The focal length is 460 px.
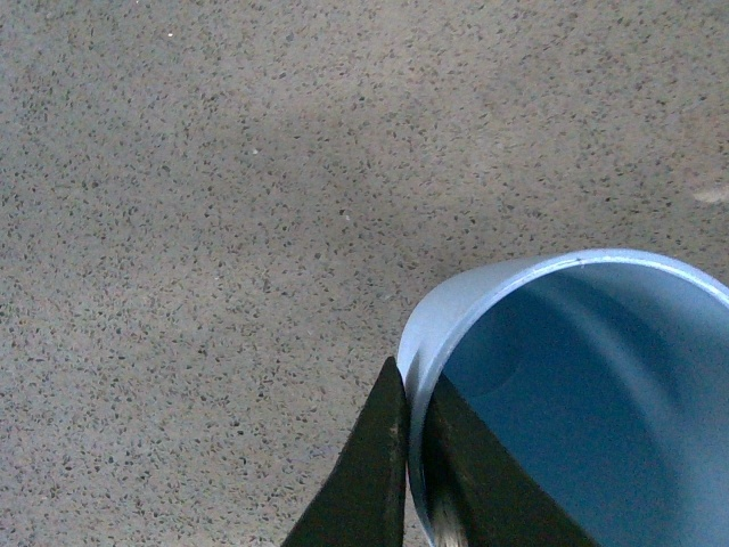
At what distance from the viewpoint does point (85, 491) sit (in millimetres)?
234

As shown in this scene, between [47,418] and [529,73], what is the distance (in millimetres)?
315

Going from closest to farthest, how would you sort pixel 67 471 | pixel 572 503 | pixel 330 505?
pixel 330 505
pixel 572 503
pixel 67 471

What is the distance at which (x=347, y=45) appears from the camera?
249mm

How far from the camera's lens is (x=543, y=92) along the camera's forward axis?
9.50 inches

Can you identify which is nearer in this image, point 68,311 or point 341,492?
point 341,492

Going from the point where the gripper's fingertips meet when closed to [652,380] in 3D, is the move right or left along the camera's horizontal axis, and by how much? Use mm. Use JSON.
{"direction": "right", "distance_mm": 67}

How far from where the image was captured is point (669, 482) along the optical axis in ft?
0.358

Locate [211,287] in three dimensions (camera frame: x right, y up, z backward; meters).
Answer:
(-0.081, -0.004, -0.239)

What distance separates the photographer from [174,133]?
0.813ft

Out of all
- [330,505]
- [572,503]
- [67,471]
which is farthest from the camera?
[67,471]

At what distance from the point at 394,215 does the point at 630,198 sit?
121 millimetres

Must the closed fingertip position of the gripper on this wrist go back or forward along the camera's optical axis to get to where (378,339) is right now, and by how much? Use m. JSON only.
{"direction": "forward", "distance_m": 0.132}

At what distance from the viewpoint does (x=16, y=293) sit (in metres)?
0.243

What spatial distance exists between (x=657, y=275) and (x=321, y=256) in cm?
17.3

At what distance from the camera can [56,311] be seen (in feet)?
0.793

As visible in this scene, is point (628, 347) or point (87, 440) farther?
point (87, 440)

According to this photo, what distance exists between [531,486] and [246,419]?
0.193 meters

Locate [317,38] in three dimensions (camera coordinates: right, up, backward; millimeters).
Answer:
(-26, 134, -250)

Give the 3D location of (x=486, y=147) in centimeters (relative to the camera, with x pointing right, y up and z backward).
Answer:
(6.5, 7.0, -24.0)

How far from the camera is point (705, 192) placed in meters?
0.230

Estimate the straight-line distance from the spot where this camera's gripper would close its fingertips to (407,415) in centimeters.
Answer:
2.1

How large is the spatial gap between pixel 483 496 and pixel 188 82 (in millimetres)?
260

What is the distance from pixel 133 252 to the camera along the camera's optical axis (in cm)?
24.3

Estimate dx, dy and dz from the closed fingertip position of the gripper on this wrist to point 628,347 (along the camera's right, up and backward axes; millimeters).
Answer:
(65, 3, -24)

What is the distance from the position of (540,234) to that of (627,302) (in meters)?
0.126

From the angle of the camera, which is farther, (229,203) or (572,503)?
(229,203)
